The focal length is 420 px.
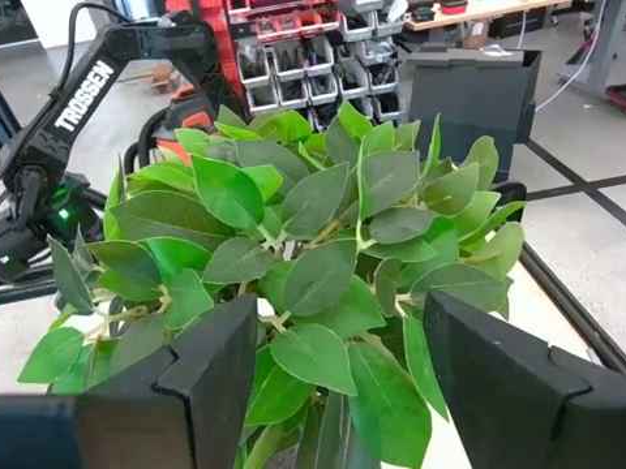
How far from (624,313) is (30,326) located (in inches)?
93.89

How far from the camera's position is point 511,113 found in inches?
74.61

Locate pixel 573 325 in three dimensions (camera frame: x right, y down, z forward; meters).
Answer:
(0.345, 0.120, 0.567)

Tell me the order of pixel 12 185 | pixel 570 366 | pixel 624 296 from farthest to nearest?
pixel 624 296 → pixel 12 185 → pixel 570 366

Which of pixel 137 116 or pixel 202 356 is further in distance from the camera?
pixel 137 116

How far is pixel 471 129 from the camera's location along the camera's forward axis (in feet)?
6.618

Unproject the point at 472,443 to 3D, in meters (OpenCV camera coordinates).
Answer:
(0.031, 0.041, 0.083)

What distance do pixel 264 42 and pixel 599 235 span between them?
1.776 metres

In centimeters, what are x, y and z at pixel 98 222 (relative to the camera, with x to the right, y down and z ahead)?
(-29.0, -1.7, 55.7)

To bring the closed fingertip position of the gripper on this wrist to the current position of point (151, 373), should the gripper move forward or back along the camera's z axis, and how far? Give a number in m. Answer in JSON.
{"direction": "back", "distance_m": 0.047}

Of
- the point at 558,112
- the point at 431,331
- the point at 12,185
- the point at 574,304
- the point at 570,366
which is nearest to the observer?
the point at 570,366

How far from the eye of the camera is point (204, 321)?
84 mm

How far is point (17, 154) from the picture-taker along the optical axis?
0.454 meters

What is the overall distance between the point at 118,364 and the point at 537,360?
137mm

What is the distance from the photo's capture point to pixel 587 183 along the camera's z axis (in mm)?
2171

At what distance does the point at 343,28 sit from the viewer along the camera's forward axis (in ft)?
6.785

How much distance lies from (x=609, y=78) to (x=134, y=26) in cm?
345.2

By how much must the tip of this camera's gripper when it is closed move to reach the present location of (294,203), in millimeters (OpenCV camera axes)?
(-15, -31, 59)

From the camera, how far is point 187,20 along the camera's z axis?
20.06 inches

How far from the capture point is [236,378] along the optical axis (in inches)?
3.24

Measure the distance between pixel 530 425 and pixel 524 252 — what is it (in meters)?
0.677

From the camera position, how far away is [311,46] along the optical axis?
2154 millimetres

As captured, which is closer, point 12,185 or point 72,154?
point 12,185

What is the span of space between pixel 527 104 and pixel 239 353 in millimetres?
2179

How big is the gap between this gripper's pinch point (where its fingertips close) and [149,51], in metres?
0.497

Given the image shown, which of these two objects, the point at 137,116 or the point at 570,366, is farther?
the point at 137,116

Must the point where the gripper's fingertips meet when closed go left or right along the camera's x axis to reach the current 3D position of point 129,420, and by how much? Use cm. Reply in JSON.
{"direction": "left", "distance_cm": 2.6}
